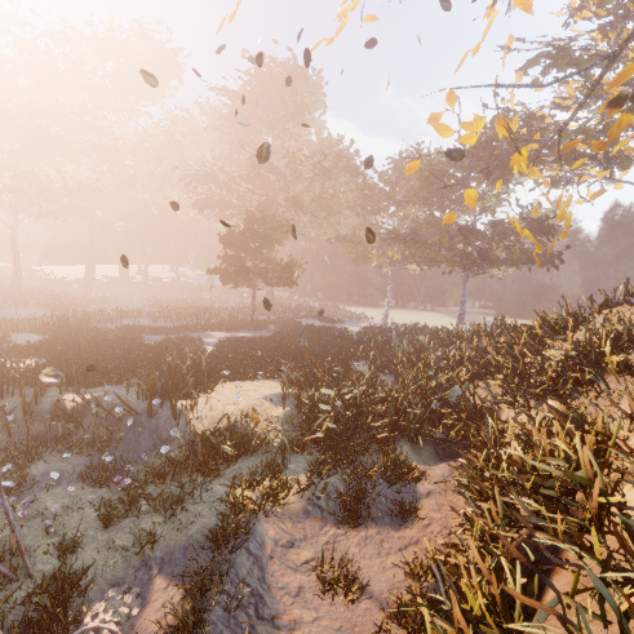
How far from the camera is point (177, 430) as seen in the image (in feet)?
38.7

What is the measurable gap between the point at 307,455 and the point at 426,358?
8.41 meters

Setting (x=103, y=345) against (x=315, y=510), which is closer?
(x=315, y=510)

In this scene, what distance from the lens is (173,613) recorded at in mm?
6641

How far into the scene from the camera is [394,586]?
25.1 feet

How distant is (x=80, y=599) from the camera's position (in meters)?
7.08

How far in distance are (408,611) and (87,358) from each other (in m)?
17.3

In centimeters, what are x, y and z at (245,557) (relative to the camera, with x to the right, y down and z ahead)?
(-129, 437, 765)

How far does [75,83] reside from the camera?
52308mm

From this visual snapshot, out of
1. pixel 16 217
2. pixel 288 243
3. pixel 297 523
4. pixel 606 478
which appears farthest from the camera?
pixel 288 243

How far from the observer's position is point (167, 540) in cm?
828

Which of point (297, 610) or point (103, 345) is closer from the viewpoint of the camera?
point (297, 610)

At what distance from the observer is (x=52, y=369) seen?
23.0 feet

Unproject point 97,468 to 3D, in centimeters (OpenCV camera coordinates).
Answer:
(-603, 413, 1152)

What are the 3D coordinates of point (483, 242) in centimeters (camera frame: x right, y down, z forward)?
(1362, -617, 3345)

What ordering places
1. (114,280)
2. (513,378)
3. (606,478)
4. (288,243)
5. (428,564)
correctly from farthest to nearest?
(114,280) > (288,243) > (513,378) > (428,564) > (606,478)

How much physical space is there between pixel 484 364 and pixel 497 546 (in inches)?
375

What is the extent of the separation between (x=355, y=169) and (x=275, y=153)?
9983mm

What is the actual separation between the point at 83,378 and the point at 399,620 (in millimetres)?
13330

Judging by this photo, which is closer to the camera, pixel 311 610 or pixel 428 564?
pixel 311 610

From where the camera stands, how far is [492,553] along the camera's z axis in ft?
20.9

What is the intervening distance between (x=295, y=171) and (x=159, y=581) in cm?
3633

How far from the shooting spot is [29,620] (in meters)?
6.57
